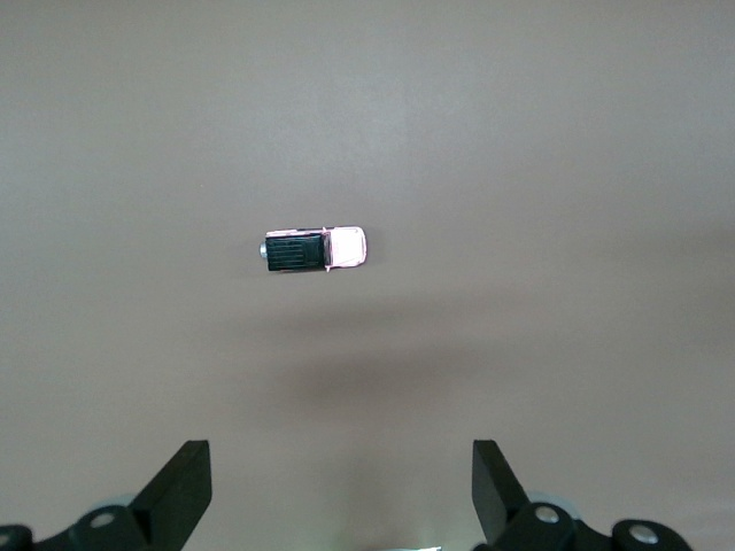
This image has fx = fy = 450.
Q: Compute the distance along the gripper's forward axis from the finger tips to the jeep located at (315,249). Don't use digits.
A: thirty-nine centimetres
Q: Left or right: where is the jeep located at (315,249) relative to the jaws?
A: left
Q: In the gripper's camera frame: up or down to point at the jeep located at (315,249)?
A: up
